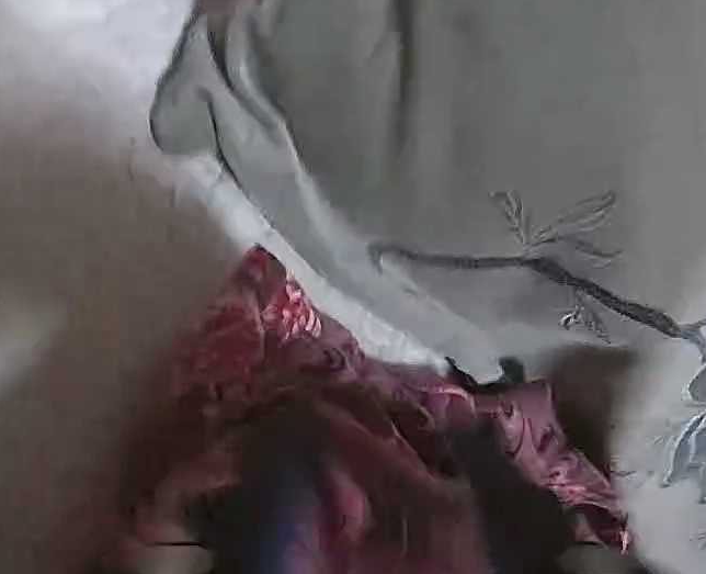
Range to the spot at pixel 59,149?
0.170 meters.
Range to the grey flower-embroidered pillow near 593,154?
0.219 meters.
Range to the spot at pixel 266,224?
0.233 meters.
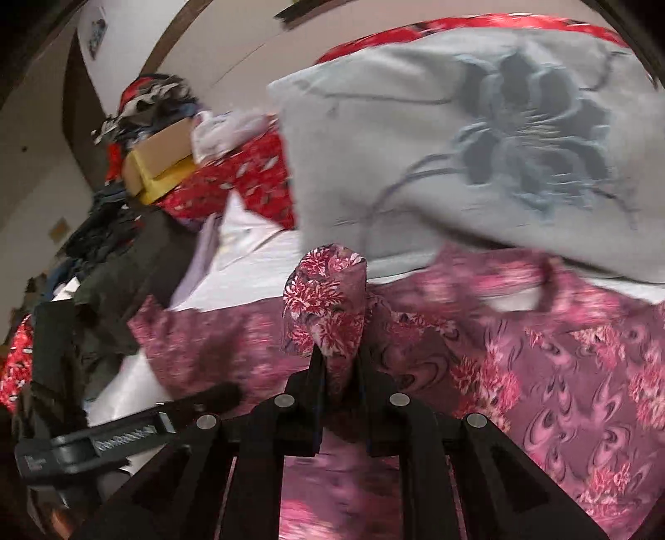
Range to the cardboard box near 162,156?
0.589 meters.
Range to the spot at pixel 519,403?
0.122 meters.
Range to the spot at pixel 246,276?
0.401 meters.
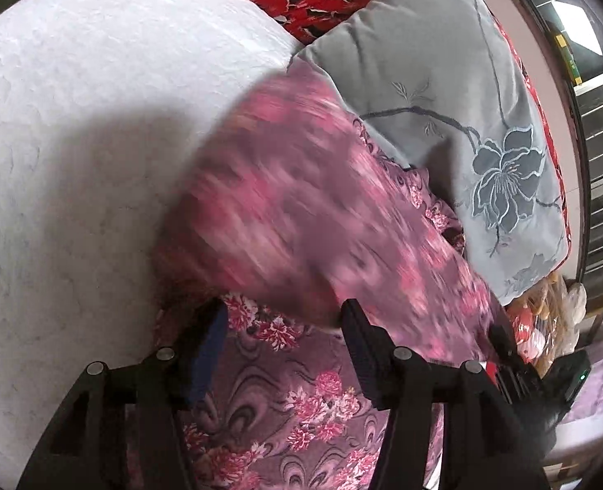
Range to the spot at pixel 151,91?
0.121 meters.
Range to the spot at pixel 210,125?
0.146 meters.
Range to the spot at pixel 498,280?
0.391 meters.
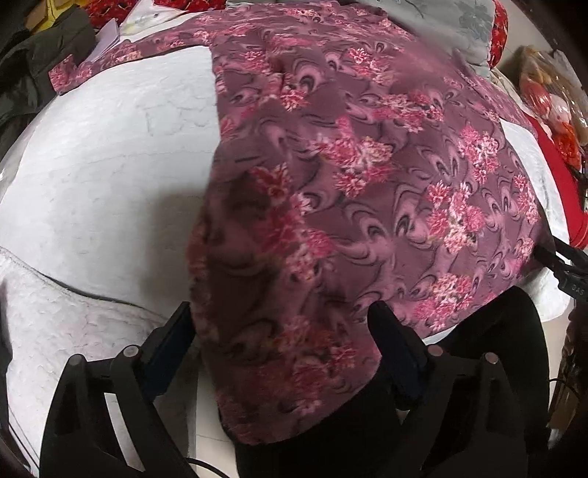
Range to the white quilted cover near 110,154?
0.134 meters.
Range to the spot at pixel 309,164?
0.125 meters.
Range to the spot at pixel 175,113?
0.140 meters.
